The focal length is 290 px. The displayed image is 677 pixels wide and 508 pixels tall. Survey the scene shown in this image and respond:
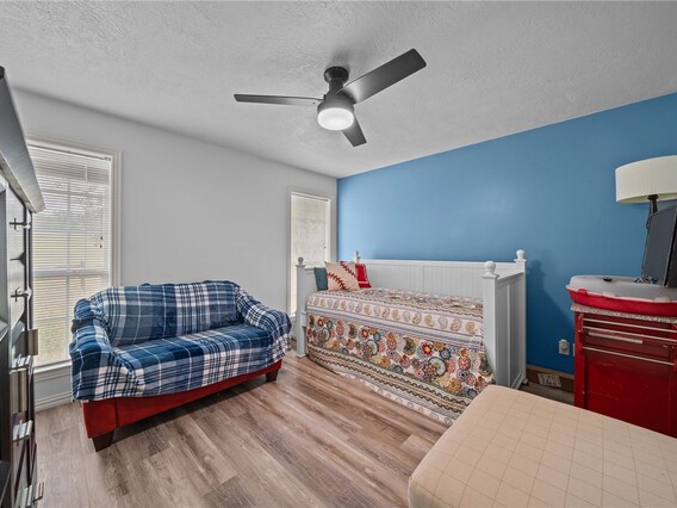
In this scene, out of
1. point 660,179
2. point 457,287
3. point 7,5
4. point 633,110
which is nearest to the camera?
point 7,5

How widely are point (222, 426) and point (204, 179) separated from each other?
2400 mm

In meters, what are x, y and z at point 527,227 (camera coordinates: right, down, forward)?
(1.86, -0.27, 2.89)

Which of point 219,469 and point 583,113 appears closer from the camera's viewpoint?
point 219,469

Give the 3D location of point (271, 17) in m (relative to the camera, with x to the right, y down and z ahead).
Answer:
(-0.35, -1.23, 1.50)

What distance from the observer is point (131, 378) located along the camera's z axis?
6.07 feet

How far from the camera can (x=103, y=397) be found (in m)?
1.75

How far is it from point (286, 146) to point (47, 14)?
2006mm

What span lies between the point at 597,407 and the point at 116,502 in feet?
8.82

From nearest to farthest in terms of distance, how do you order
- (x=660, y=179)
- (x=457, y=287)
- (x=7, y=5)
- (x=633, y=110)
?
(x=7, y=5)
(x=660, y=179)
(x=633, y=110)
(x=457, y=287)

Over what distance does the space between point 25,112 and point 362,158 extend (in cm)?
306

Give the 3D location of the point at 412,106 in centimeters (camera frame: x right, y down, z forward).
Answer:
(61, -122, 241)

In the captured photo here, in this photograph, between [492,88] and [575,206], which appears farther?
[575,206]

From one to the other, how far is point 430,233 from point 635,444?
2.82 meters

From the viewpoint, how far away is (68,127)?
2.33 meters

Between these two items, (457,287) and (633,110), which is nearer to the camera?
(633,110)

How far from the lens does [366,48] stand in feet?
5.63

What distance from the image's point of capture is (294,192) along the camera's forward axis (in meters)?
4.06

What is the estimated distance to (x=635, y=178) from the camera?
1.95m

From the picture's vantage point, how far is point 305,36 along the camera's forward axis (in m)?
1.62

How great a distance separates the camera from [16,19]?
1505 mm

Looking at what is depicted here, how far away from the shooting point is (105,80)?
6.65ft

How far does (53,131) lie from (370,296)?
3.07 m
